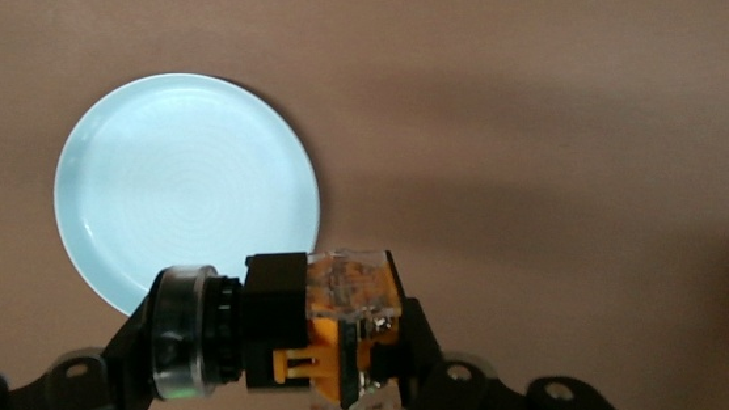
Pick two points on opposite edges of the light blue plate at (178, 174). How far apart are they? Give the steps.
Actual span ~ 17.9 cm
Edge pixels: (57, 221), (300, 143)
Span in pixels = sqrt((300 - 57)**2 + (221 - 143)**2) = 255 px
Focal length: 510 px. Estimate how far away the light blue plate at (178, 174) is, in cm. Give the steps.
Depth = focal length * actual span / span in pixels = 510 * 17.9 / 255 = 35.8 cm
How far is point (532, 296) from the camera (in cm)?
36.3
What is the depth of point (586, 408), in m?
0.098
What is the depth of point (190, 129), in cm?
35.0
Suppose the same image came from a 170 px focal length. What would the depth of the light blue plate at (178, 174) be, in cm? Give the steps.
Depth = focal length * actual span / span in pixels = 170 * 17.9 / 255 = 11.9 cm
